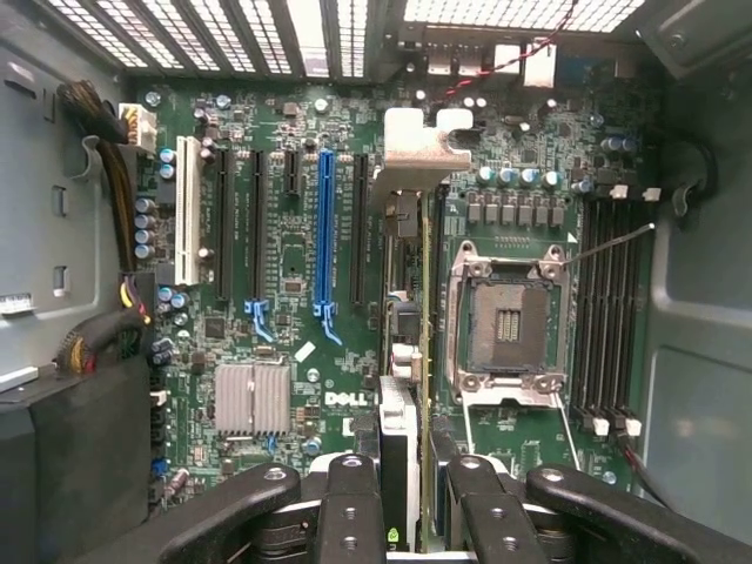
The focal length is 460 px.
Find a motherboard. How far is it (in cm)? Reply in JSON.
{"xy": [294, 294], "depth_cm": 28.6}
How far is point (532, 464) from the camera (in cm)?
29.9
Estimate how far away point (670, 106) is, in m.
0.282
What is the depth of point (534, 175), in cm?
27.9
